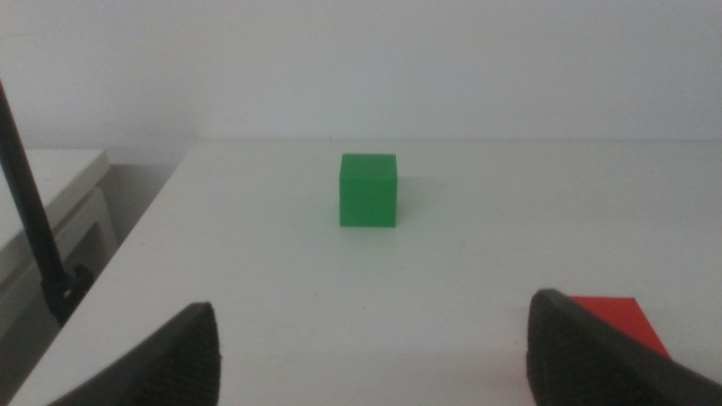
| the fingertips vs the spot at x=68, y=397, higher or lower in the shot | higher |
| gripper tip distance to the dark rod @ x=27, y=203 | 40 cm |
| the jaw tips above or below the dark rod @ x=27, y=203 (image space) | below |
